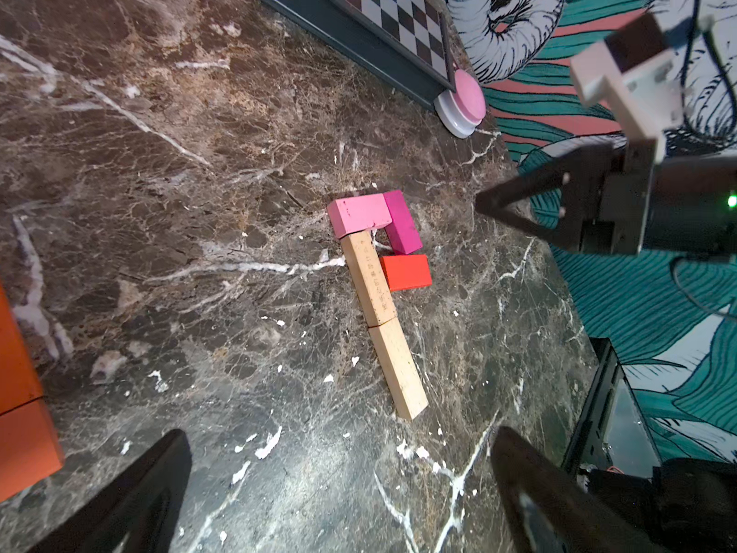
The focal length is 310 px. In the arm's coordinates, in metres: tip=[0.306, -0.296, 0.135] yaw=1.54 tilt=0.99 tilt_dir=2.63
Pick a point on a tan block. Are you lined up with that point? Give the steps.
Tan block: pixel (389, 342)
Spot straight below the gripper: (223, 420)
Gap right in the image ~ 0.124 m
Gap up in the image ~ 0.051 m
Image right, in the arm's axes = (cos(yaw), sin(yaw)) = (cos(1.54), sin(1.54)) = (0.031, 1.000)
Image up, in the arm's axes = (-sin(yaw), cos(yaw)) = (-1.000, 0.031)
Move = gap right * image right + gap up * image up = 0.124 * (0.031, 1.000) + 0.051 * (-1.000, 0.031) = (-0.047, 0.126) m
New position = tip + move = (0.306, -0.296) + (-0.047, 0.126) = (0.259, -0.170) m
Distance to move = sqrt((-0.047)**2 + 0.126**2) = 0.134 m
Lined up (within 0.02 m)? 0.134 >= 0.02, so no
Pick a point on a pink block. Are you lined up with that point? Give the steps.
Pink block: pixel (402, 231)
Spot straight below the gripper: (223, 420)
Gap right in the image ~ 0.145 m
Gap up in the image ~ 0.151 m
Image right, in the arm's axes = (cos(yaw), sin(yaw)) = (cos(1.54), sin(1.54)) = (0.031, 1.000)
Image up, in the arm's axes = (-sin(yaw), cos(yaw)) = (-1.000, 0.031)
Move = gap right * image right + gap up * image up = 0.145 * (0.031, 1.000) + 0.151 * (-1.000, 0.031) = (-0.147, 0.150) m
New position = tip + move = (0.306, -0.296) + (-0.147, 0.150) = (0.159, -0.146) m
Distance to move = sqrt((-0.147)**2 + 0.150**2) = 0.210 m
Lined up (within 0.02 m)? 0.210 >= 0.02, so no
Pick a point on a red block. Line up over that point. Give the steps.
Red block: pixel (408, 273)
Spot straight below the gripper: (223, 420)
Gap right in the image ~ 0.150 m
Gap up in the image ~ 0.112 m
Image right, in the arm's axes = (cos(yaw), sin(yaw)) = (cos(1.54), sin(1.54)) = (0.031, 1.000)
Image up, in the arm's axes = (-sin(yaw), cos(yaw)) = (-1.000, 0.031)
Move = gap right * image right + gap up * image up = 0.150 * (0.031, 1.000) + 0.112 * (-1.000, 0.031) = (-0.107, 0.153) m
New position = tip + move = (0.306, -0.296) + (-0.107, 0.153) = (0.199, -0.143) m
Distance to move = sqrt((-0.107)**2 + 0.153**2) = 0.187 m
Lined up before moving (within 0.02 m)? 0.187 >= 0.02, so no
